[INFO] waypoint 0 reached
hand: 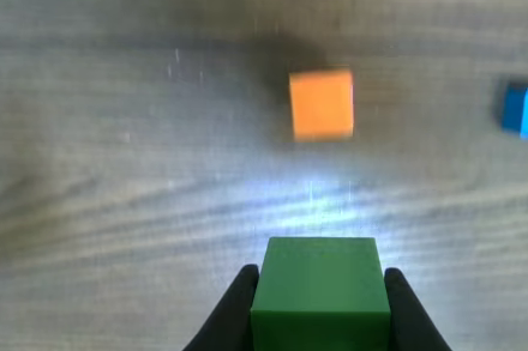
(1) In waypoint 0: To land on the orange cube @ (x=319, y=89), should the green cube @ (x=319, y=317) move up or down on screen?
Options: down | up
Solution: up
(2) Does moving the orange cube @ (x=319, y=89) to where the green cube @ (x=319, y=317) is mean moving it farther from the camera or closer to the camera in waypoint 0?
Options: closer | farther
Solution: closer
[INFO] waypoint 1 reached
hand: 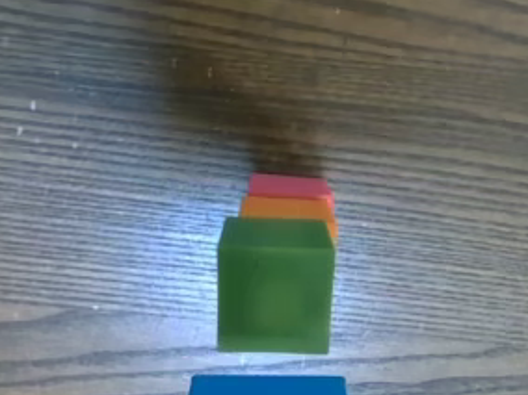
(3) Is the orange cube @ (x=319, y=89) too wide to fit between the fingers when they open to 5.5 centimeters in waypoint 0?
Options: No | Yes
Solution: No
